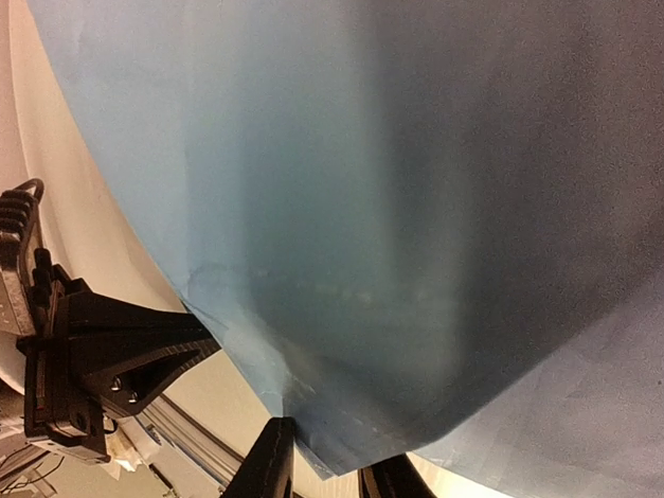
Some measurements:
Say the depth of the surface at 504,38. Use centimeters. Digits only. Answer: 6.9
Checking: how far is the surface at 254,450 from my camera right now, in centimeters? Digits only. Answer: 7.5
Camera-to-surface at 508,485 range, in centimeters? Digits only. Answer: 11.4
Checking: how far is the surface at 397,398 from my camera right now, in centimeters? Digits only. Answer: 12.3
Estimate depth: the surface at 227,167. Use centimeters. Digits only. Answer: 13.3
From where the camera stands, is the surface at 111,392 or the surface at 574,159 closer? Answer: surface at 574,159
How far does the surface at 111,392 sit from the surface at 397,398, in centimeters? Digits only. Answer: 13.6
